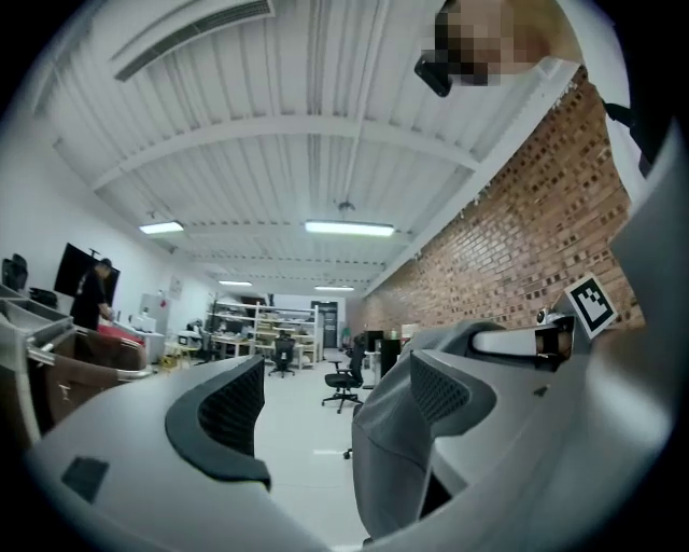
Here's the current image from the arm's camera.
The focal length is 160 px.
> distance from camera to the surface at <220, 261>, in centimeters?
Around 389.4 cm
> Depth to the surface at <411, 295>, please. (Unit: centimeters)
Around 270.2 cm
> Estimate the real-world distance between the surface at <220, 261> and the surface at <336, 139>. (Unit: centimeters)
Around 431.8 cm
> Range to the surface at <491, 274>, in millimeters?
Around 1190 mm
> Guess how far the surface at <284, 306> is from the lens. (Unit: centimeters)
Around 475.5 cm
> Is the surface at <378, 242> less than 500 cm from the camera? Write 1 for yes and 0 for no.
1
